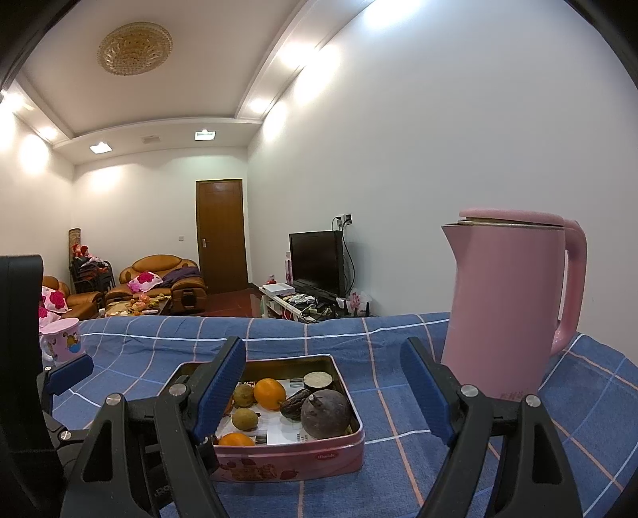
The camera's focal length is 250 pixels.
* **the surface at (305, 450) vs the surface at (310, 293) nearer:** The surface at (305, 450)
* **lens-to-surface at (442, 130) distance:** 3.0 feet
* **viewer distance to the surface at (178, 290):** 9.4 feet
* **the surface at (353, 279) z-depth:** 5.6 feet
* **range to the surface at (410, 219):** 4.0 feet
